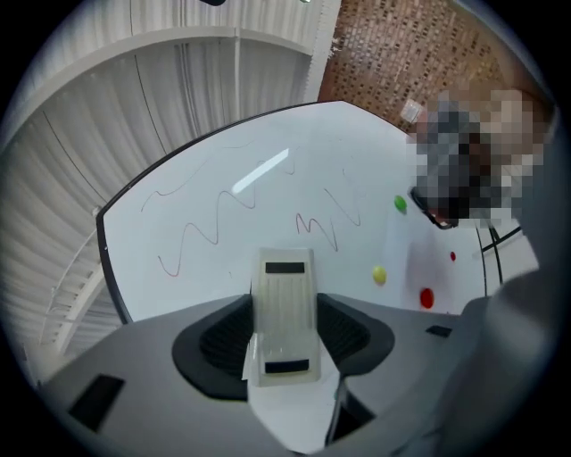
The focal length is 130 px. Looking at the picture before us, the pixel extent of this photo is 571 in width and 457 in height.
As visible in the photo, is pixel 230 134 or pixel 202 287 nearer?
pixel 202 287

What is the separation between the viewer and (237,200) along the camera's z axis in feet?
0.60

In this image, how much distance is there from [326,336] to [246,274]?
0.313ft

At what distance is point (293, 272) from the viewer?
0.11 meters

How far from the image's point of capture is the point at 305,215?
180 mm

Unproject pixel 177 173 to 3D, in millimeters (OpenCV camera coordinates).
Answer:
(-203, -98, 203)

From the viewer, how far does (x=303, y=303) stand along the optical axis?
0.10m

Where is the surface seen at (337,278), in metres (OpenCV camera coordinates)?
(0.059, 0.060, 0.142)

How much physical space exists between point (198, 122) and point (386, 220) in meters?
1.82

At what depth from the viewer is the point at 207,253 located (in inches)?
5.59

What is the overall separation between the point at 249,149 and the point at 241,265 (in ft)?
0.75

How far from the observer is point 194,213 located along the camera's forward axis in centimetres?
16.6

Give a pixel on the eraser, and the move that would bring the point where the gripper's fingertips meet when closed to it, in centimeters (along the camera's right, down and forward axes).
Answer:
[285, 294], offset (-0.7, 0.3, -0.5)

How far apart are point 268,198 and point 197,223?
0.10 metres

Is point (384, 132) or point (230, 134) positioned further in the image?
point (384, 132)

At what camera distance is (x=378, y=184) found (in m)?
0.24

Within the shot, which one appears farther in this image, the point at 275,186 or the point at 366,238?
the point at 275,186

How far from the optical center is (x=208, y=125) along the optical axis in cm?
121.6
